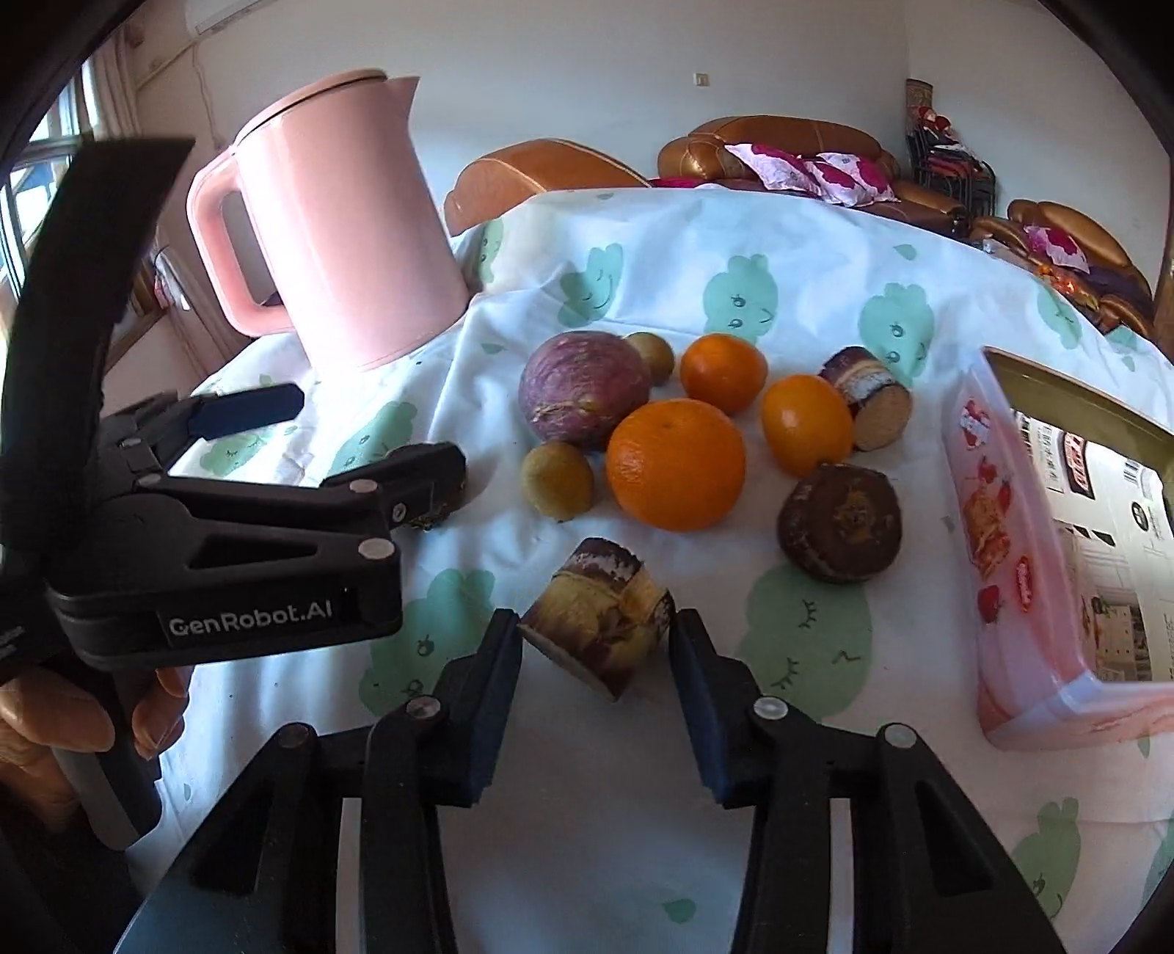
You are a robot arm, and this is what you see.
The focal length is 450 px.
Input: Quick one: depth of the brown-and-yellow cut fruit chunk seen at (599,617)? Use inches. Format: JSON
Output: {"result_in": 4}
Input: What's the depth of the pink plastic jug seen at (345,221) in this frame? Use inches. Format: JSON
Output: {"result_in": 9}
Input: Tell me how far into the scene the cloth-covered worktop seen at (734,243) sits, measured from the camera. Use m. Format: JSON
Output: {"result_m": 0.23}
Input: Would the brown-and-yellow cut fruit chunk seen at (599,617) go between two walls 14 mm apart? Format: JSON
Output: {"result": false}
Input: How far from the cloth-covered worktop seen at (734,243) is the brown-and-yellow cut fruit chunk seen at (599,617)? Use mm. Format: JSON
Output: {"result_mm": 239}
